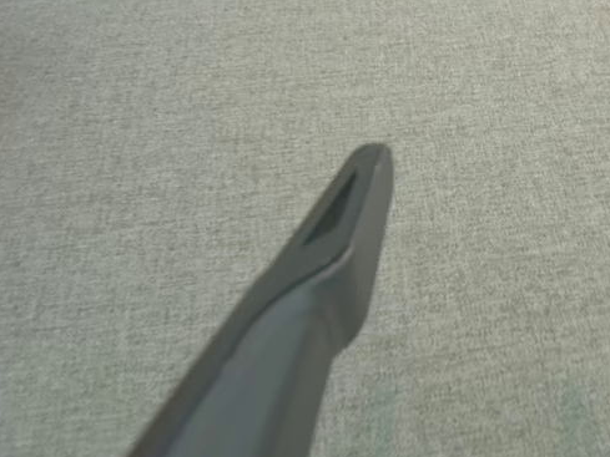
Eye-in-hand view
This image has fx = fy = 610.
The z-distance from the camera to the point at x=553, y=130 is 18.3 centimeters.
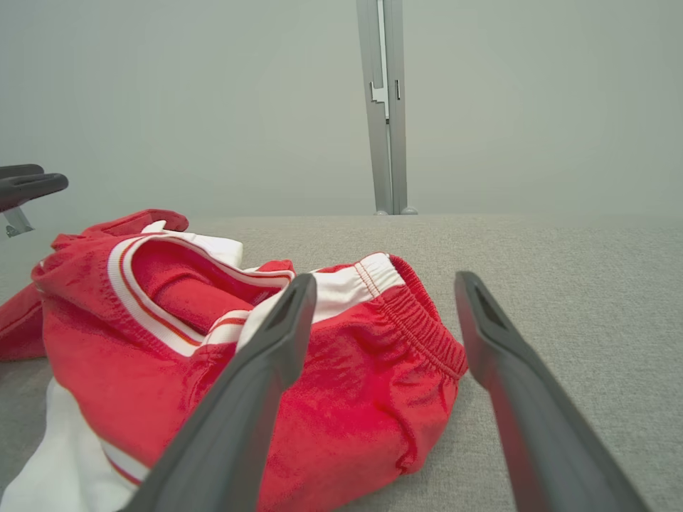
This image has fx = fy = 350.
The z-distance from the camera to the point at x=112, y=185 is 80.0 centimeters.
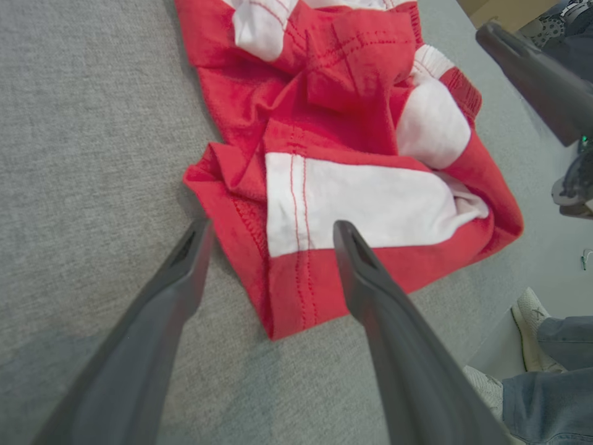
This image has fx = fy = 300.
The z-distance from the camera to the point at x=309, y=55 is 14.0 centimeters.
